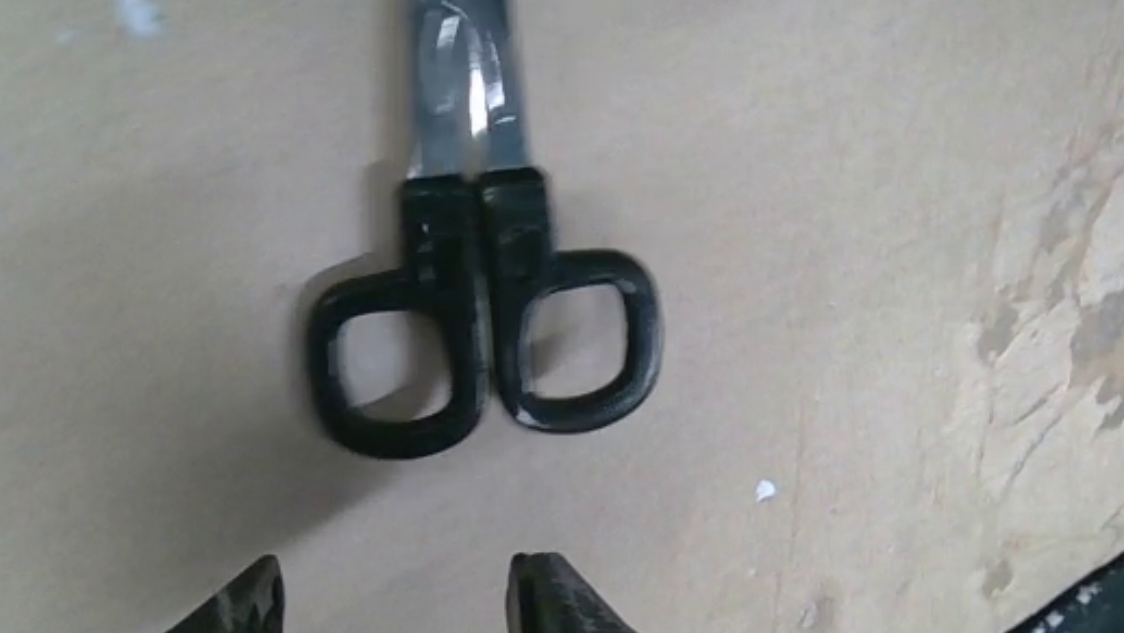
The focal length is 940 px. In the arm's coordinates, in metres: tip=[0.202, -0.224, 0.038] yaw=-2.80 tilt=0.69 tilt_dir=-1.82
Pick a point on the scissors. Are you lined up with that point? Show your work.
Scissors: pixel (479, 272)
Going straight down, the gripper lands at: (354, 512)
Offset right in the picture ≈ 0.018 m
Offset up in the picture ≈ 0.045 m
Picture right, in the arm's axes = (cos(yaw), sin(yaw)) = (cos(-2.80), sin(-2.80)) = (-0.942, -0.335)
Picture up, in the arm's axes = (-sin(yaw), cos(yaw)) = (0.335, -0.942)
Move = offset right × picture right + offset up × picture up = 0.018 × (-0.942, -0.335) + 0.045 × (0.335, -0.942) = (-0.002, -0.048) m
Target = tip + move = (0.202, -0.224) + (-0.002, -0.048) = (0.200, -0.272) m
Distance to move = √((-0.002)² + (-0.048)²) = 0.048 m
Lined up (within 0.02 m)? 0.048 ≥ 0.02, so no
